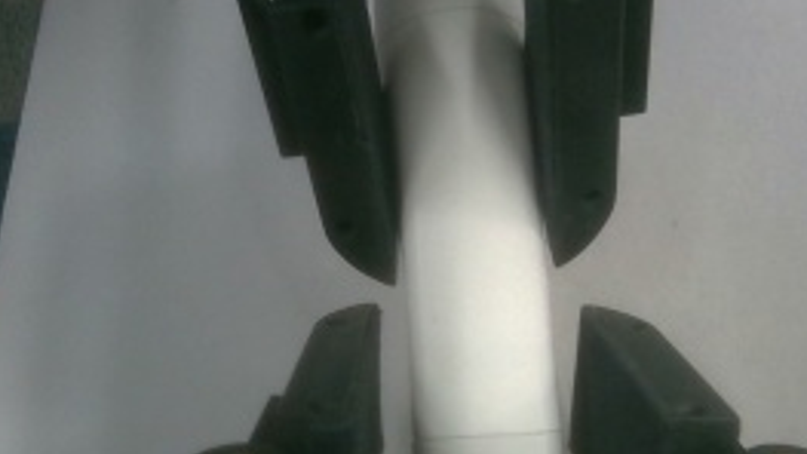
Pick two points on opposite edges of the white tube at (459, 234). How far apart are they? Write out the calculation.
Physical size ≈ 1.9 cm
Endpoints: (403, 240), (540, 227)
Apparent size = sqrt((540 - 403)^2 + (240 - 227)^2) = 138 px
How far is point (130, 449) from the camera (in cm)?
12.4
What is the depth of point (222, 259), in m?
0.140
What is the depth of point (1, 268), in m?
0.142
